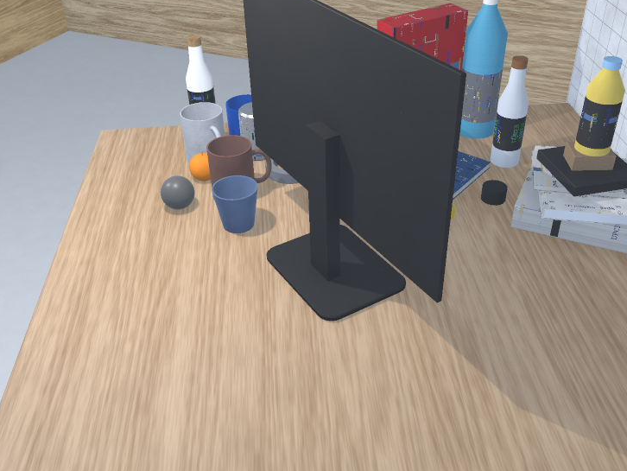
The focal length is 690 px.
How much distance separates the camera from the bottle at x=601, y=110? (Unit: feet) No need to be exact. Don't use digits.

four feet

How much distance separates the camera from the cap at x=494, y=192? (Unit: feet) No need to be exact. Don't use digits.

four feet

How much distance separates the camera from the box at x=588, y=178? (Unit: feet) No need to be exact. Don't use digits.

four feet

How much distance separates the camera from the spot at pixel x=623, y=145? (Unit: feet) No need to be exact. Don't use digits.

five feet

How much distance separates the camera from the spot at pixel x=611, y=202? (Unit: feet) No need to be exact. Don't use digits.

four feet

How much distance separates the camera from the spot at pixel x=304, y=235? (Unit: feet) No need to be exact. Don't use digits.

four feet

